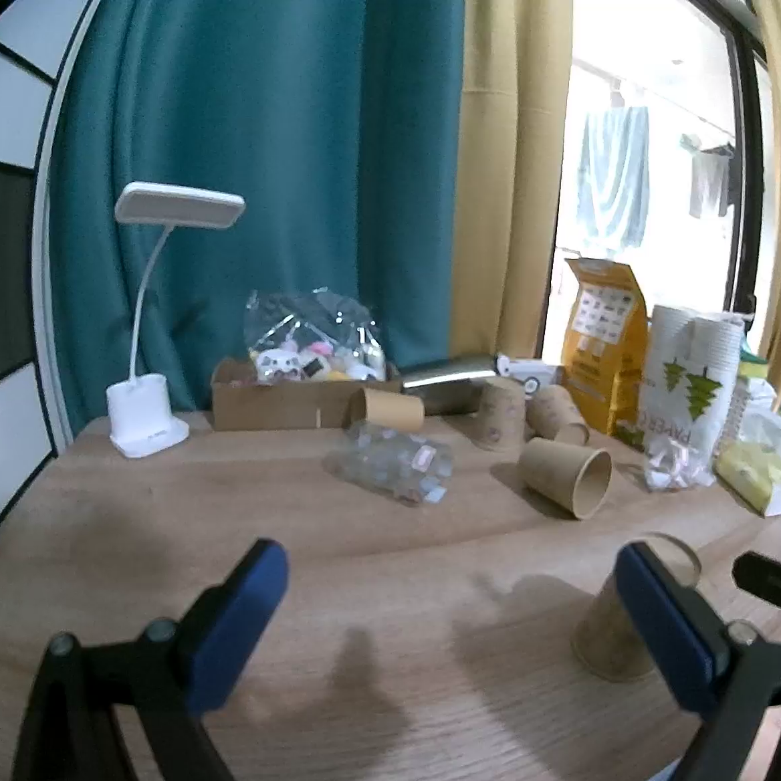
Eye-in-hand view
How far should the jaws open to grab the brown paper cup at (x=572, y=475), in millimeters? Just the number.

59

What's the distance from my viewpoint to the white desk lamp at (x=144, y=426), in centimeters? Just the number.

41.8

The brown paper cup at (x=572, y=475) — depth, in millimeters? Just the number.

377

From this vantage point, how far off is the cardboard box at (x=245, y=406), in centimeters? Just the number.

48.7

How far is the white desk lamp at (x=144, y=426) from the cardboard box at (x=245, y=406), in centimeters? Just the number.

14.2

